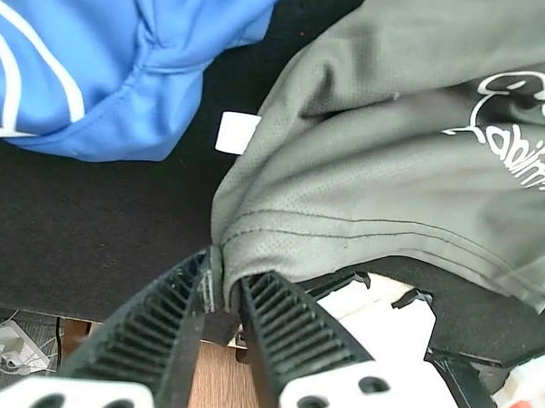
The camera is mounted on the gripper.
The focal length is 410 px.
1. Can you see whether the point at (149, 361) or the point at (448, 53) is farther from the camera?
The point at (448, 53)
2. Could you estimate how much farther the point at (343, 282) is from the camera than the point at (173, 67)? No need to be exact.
14 cm
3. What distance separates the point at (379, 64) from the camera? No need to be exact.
16 cm
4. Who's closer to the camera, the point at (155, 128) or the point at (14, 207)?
The point at (155, 128)
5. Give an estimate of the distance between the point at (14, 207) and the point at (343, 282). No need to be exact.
20 cm
